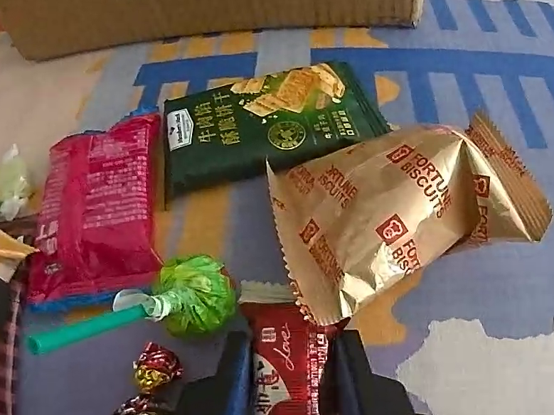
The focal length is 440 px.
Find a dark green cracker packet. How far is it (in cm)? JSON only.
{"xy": [268, 128], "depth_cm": 15.8}
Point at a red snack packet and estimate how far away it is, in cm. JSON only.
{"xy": [289, 398], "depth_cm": 10.6}
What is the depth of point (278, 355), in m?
0.11
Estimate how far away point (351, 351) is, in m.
0.10
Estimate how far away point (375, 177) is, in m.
0.12
